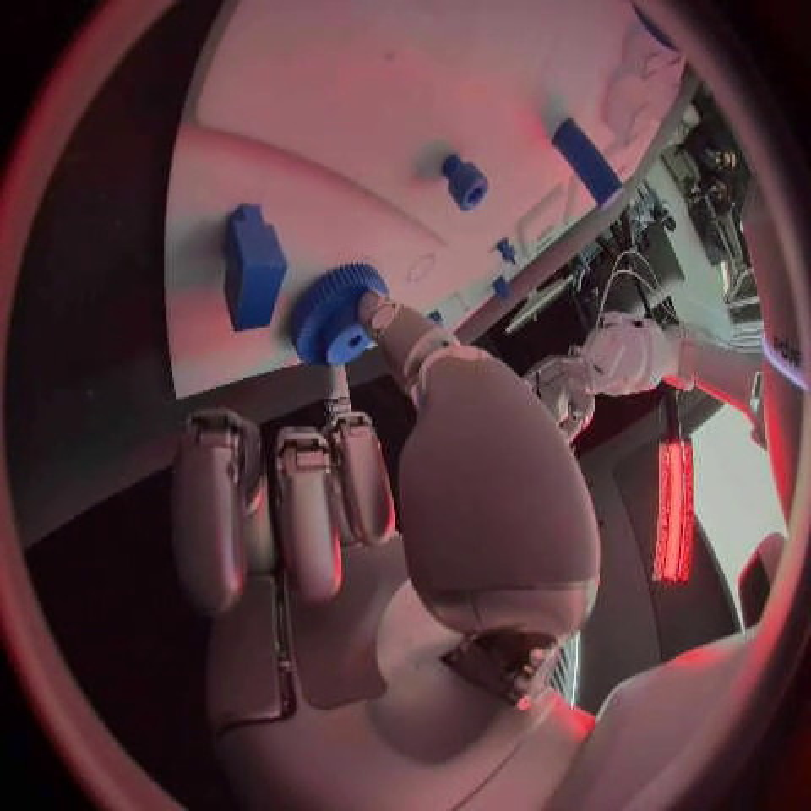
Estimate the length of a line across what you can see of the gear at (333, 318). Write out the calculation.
Real size ≈ 5.1 cm
Opposite edges: (319, 363), (351, 263)
Size in the image = √((351 − 319)² + (363 − 263)²) = 105 px
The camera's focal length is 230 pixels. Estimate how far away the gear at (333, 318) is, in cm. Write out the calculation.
Distance = focal length × real size / size in the image = 230 × 5.1 / 105 = 11.2 cm
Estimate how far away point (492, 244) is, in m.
0.179
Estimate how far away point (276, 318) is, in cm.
10.6
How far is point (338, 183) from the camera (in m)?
0.062
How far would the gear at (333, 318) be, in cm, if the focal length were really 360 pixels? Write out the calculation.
Distance = focal length × real size / size in the image = 360 × 5.1 / 105 = 17.5 cm
